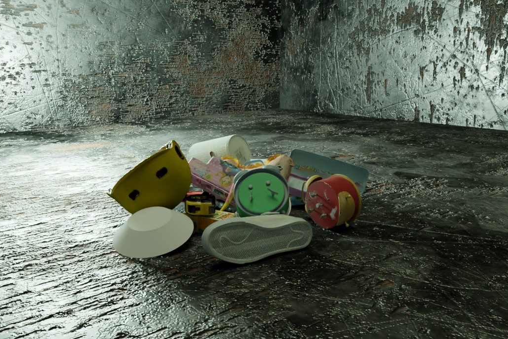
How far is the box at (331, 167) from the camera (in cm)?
118.9
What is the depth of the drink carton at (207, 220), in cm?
103.0
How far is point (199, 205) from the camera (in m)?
1.00
